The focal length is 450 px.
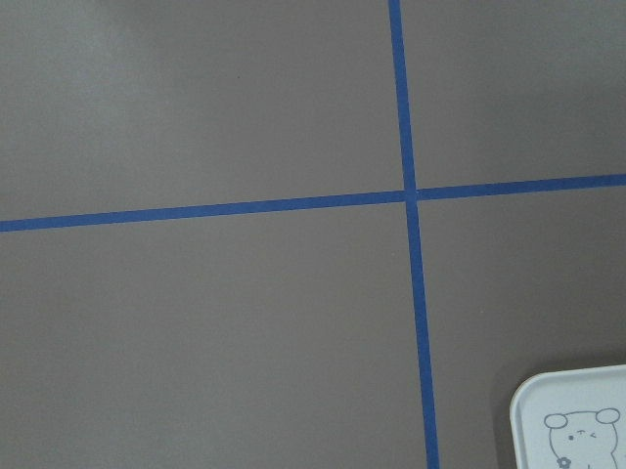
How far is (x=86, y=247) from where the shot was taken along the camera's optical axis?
40.6 centimetres

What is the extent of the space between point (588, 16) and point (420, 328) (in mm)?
308

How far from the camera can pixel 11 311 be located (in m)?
0.406

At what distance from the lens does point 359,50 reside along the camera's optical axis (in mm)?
404

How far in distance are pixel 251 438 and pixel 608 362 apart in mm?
300

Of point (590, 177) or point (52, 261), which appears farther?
point (52, 261)

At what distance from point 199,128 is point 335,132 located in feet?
0.403

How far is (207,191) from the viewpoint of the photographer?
40.3cm

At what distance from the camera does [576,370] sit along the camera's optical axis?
0.359 metres

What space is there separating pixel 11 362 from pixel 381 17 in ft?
1.479

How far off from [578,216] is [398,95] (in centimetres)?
18.3

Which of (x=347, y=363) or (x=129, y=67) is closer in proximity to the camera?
(x=347, y=363)

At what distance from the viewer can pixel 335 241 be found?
392 millimetres

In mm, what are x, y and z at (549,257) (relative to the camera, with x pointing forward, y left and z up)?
(378, -196, -17)

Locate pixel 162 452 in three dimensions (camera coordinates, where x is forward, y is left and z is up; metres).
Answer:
(0.387, 0.128, -0.184)

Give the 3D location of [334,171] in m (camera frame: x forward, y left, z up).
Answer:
(0.397, -0.018, 0.057)

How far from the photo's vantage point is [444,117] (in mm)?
394

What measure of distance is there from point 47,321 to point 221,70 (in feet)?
0.896

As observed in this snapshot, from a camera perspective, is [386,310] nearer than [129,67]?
Yes

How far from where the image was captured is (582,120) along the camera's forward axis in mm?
386

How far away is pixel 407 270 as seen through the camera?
0.386 m
